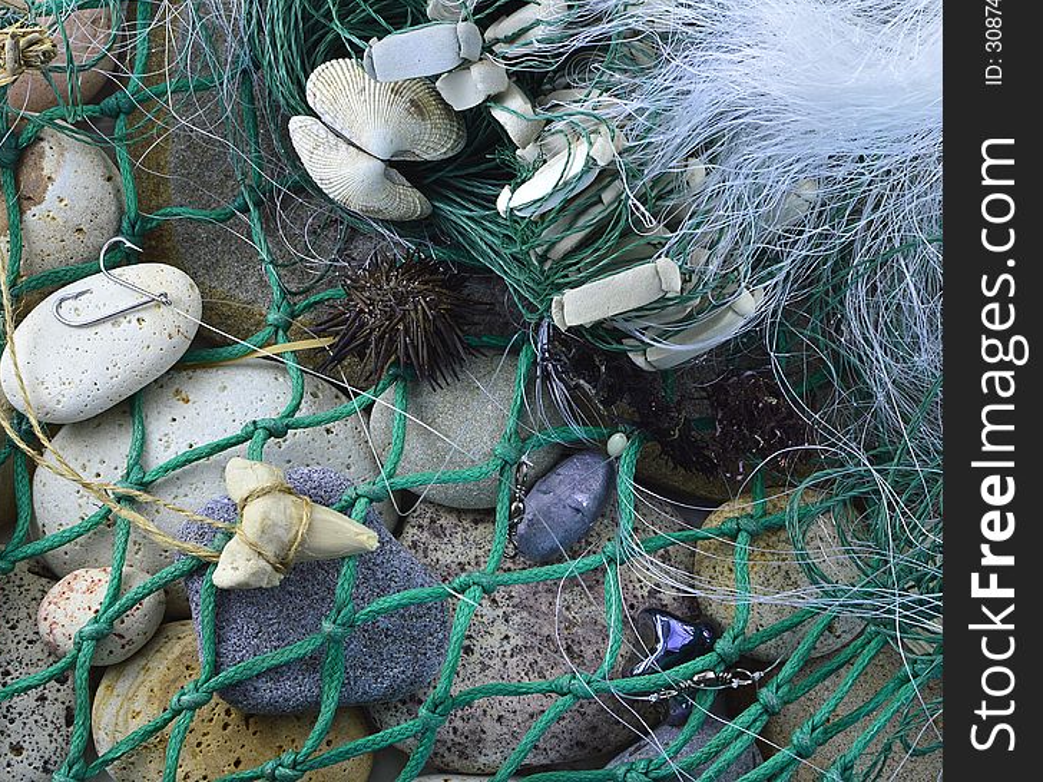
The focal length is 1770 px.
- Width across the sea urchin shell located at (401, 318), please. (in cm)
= 5.0
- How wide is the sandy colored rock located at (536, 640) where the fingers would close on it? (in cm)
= 10.8
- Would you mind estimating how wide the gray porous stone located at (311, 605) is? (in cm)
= 8.8
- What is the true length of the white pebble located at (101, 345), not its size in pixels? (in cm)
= 7.3
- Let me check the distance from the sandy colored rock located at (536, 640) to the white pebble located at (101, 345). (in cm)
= 18.0
